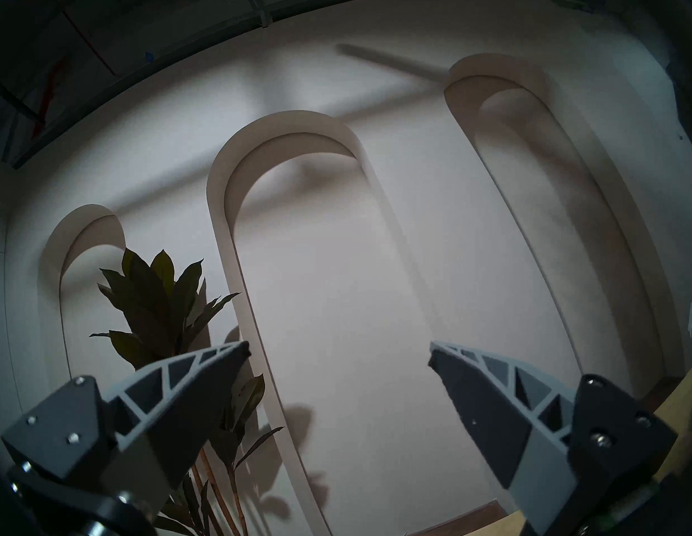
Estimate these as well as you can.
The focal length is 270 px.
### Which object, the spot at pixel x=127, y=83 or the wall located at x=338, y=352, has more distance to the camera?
the spot at pixel x=127, y=83

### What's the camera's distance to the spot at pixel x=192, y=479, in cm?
roughly 90.6 cm

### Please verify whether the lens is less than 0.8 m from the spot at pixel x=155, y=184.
no

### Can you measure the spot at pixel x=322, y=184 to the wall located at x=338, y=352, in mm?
roughly 868 mm

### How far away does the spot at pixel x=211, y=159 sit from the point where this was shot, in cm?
roughly 131.5 cm

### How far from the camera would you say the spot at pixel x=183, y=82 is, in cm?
roughly 146.2 cm

